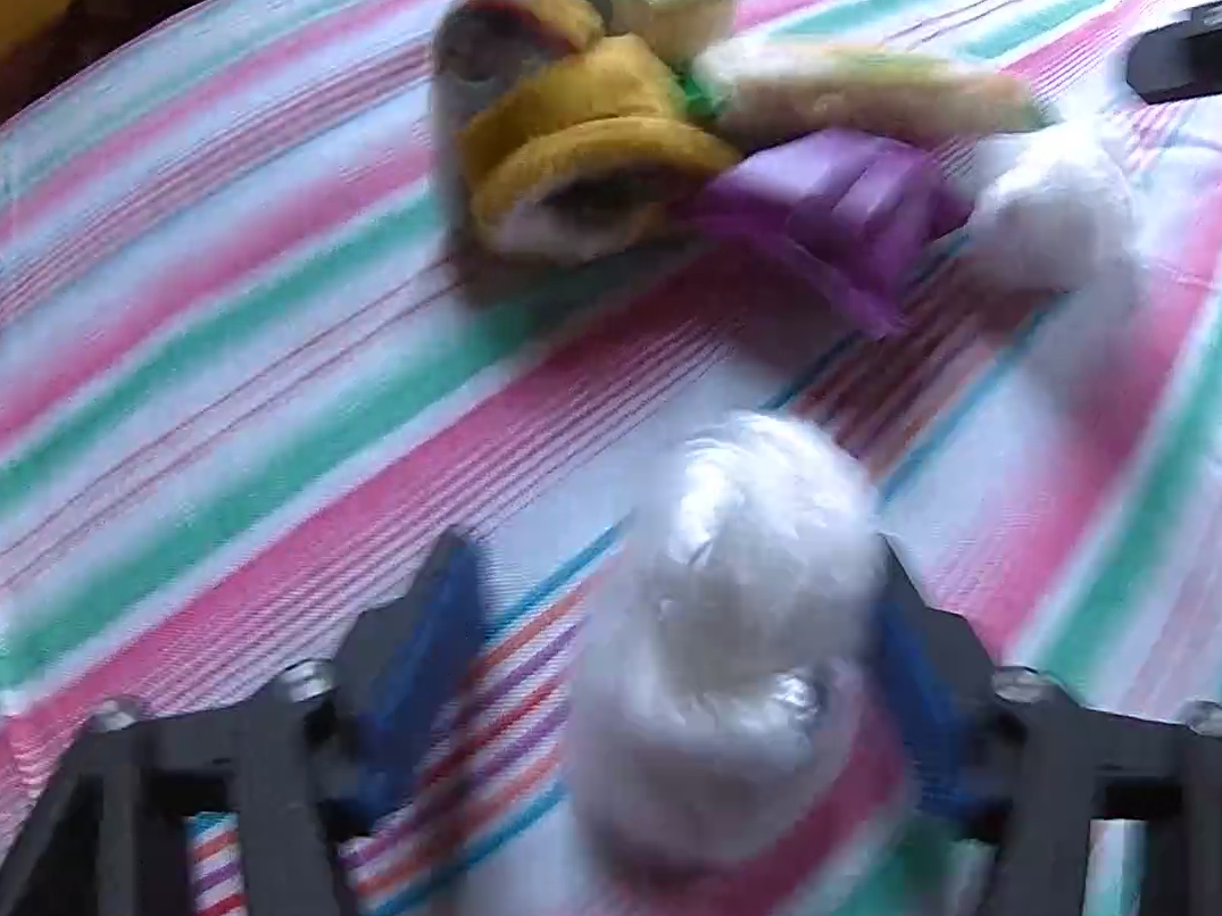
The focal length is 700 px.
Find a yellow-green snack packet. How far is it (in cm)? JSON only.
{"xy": [873, 90], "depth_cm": 16.9}
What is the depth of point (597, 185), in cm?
15.2
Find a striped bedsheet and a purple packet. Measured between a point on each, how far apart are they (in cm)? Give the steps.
Striped bedsheet: pixel (157, 363), depth ≈ 14.1 cm
Purple packet: pixel (839, 215), depth ≈ 14.2 cm
Offset across the image ≈ 16.5 cm
Depth offset = 14.2 − 14.1 = 0.1 cm
Distance = √(offset across the image² + depth offset²) = √(16.5² + 0.1²) = 16.5 cm
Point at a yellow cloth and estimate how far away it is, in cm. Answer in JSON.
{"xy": [578, 147], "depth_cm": 14.3}
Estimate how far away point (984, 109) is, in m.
0.173
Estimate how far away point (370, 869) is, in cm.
8.8
